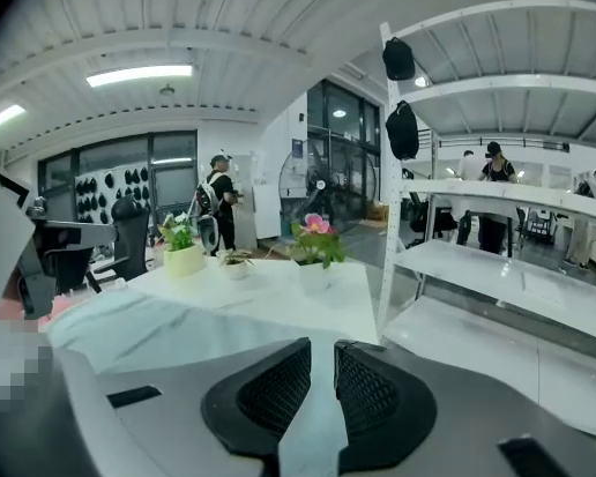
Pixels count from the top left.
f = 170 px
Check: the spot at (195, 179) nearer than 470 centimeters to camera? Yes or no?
Yes
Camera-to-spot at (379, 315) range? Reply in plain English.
The camera is 92.1 centimeters from the spot at (379, 315).
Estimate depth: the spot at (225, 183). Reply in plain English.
Roughly 222.5 centimeters from the viewpoint.
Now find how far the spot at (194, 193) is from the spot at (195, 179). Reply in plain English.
It's about 27.9 centimeters.
